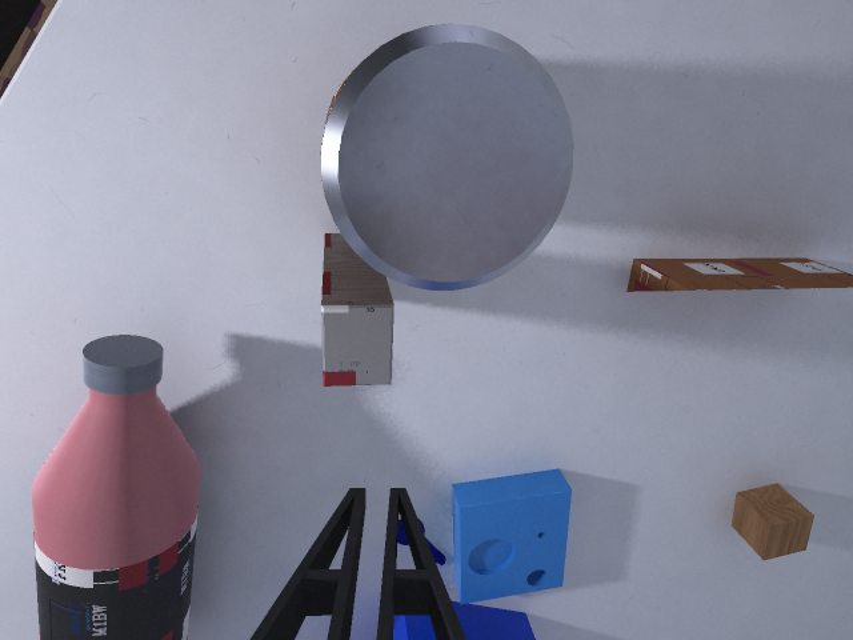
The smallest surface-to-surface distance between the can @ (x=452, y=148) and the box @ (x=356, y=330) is 0.6 inches.
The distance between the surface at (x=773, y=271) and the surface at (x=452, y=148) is 9.1 inches.
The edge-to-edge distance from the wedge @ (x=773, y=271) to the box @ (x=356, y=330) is 5.6 inches.
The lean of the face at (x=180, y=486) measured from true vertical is 21 degrees.
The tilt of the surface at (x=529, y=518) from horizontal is 0 degrees.
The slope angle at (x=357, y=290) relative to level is 90 degrees.
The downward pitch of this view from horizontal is 65 degrees.
